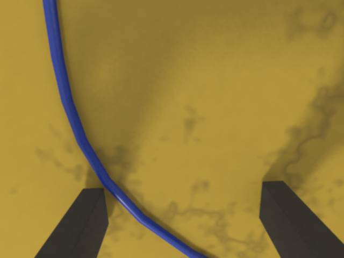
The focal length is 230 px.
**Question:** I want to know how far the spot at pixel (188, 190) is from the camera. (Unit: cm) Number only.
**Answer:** 10.5

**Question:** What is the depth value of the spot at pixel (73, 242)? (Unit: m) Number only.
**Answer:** 0.073

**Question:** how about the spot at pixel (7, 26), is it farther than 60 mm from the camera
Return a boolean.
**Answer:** True

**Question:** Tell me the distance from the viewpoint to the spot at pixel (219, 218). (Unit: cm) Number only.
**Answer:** 11.0

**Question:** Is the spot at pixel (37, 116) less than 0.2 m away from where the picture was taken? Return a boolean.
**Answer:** True

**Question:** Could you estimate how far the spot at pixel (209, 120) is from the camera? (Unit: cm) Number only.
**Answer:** 9.4

